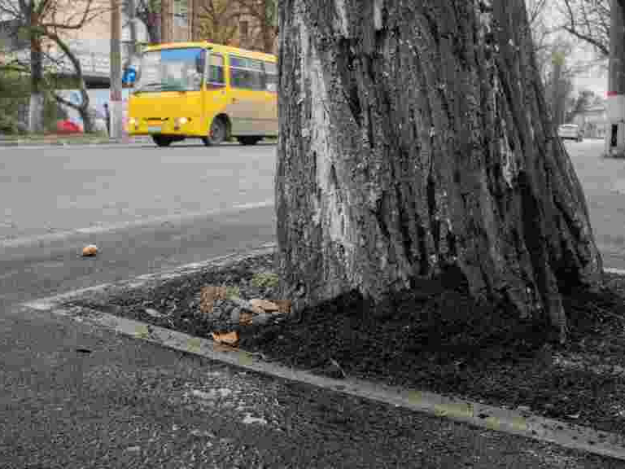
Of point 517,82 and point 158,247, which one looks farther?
point 158,247

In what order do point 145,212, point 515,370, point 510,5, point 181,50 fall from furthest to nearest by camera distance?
point 181,50 → point 145,212 → point 510,5 → point 515,370

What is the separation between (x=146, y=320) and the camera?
2709 mm

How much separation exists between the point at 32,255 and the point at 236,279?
1.51 metres

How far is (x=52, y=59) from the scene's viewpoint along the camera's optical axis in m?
28.9

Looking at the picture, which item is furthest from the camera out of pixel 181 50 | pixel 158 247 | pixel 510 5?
pixel 181 50

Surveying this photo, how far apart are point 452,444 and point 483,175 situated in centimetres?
87

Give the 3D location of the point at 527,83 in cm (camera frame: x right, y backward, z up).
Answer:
(75, -265, 53)

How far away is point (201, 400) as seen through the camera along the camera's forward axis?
2035 millimetres

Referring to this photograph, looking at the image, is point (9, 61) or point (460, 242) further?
point (9, 61)

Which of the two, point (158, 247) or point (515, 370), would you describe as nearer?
point (515, 370)

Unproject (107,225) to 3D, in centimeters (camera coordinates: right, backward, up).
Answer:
(-142, -518, 6)

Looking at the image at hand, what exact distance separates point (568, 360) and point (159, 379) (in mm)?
1209

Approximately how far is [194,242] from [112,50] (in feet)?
72.7

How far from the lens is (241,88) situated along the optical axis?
21.3m

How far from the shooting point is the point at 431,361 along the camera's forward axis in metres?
2.19

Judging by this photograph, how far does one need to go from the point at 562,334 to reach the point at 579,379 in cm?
23

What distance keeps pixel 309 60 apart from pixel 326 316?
2.73ft

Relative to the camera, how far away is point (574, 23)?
26.9m

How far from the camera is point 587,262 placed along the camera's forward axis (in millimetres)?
2688

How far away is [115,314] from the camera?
9.04 feet

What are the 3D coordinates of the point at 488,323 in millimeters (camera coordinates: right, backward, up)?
(517, -2232, -262)

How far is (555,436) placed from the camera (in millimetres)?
1860
